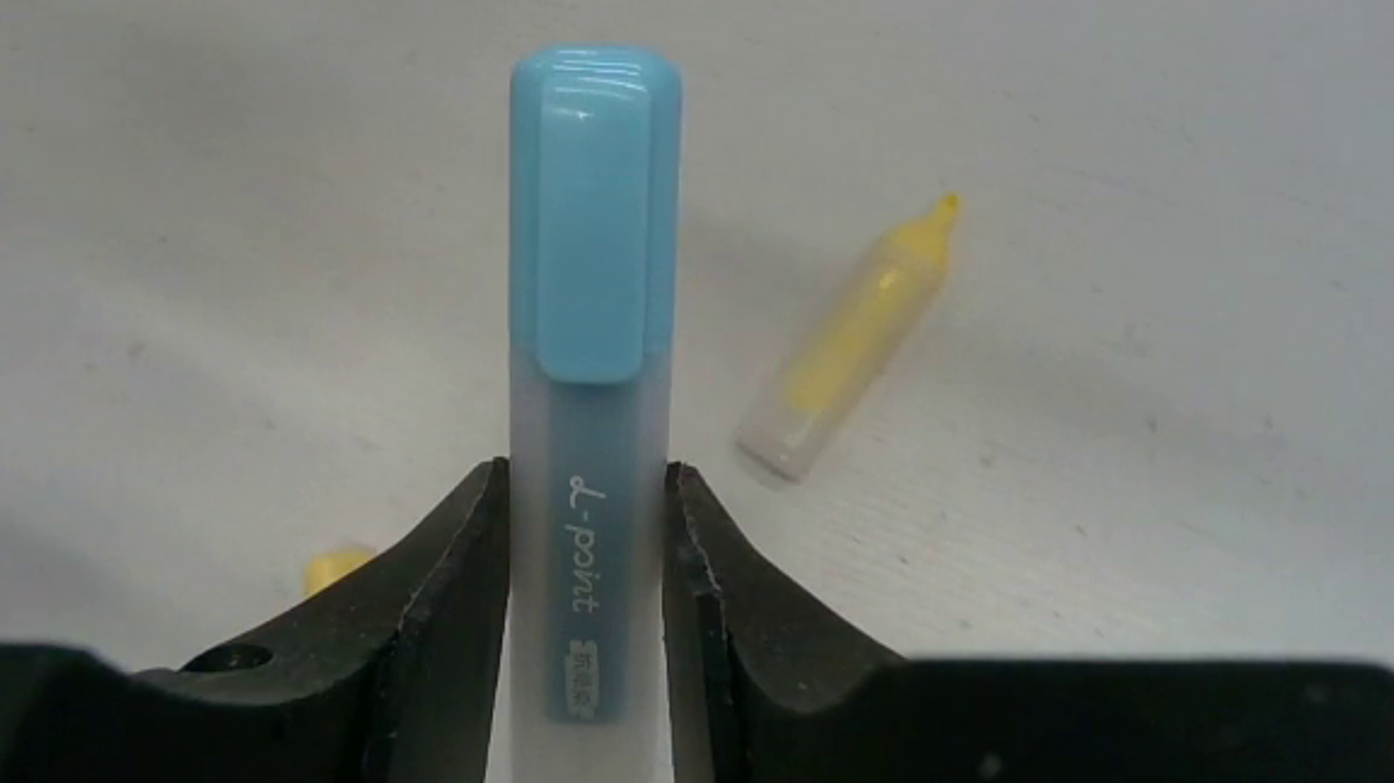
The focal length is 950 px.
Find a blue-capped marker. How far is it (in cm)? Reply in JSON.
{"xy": [593, 109], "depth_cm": 12.2}
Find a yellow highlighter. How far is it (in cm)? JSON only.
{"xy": [786, 428], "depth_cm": 28.3}
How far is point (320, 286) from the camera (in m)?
0.342
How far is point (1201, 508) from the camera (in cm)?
26.2
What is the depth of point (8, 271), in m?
0.373
